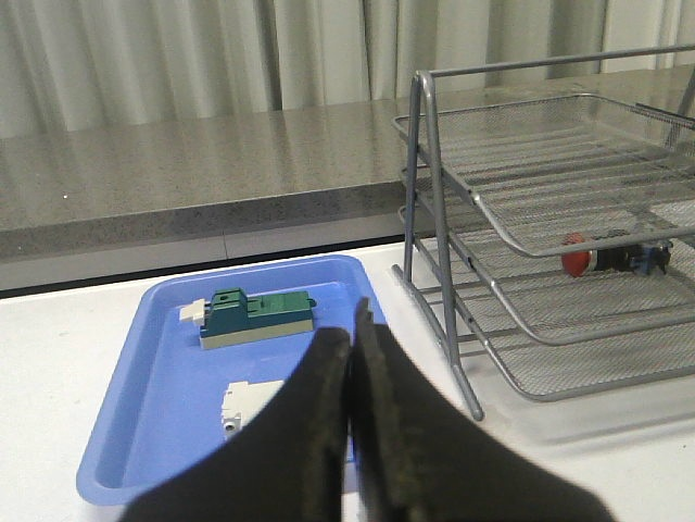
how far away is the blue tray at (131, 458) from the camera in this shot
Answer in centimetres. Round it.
43cm.

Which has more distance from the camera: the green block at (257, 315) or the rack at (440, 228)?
The green block.

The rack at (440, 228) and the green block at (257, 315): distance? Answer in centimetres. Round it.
22cm.

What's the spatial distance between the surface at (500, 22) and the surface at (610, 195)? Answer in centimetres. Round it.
90cm.

